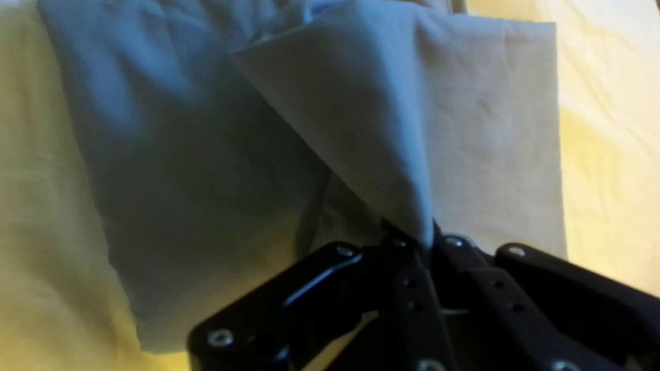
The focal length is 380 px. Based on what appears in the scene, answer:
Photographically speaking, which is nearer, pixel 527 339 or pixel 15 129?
pixel 527 339

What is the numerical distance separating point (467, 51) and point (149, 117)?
0.167 m

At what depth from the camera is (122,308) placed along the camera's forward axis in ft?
0.594

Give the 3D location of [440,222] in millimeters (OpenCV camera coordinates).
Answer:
(62, 20, 216)

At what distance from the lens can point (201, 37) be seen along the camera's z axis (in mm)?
176

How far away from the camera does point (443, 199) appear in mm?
216

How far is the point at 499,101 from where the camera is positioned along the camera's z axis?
222mm

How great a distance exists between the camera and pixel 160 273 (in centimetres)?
17.6

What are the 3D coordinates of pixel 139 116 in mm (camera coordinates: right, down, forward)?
(-86, -31, 168)

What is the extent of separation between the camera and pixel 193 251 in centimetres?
17.9

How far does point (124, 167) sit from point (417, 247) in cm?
13.0

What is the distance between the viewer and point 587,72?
26.3cm

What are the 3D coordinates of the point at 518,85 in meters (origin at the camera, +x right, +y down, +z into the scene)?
(0.112, -0.061, 0.229)

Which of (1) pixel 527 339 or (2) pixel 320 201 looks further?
(2) pixel 320 201

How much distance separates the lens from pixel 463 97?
213 mm

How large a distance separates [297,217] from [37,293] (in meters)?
0.119

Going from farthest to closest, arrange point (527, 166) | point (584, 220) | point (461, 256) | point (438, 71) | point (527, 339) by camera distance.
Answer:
point (584, 220) > point (527, 166) > point (438, 71) > point (461, 256) > point (527, 339)

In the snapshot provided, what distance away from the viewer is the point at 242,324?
0.291 feet

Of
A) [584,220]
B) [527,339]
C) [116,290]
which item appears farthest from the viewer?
[584,220]

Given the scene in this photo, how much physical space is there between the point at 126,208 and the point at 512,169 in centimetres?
21.2

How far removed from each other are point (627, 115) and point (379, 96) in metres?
0.252

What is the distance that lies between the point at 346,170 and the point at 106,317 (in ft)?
0.446
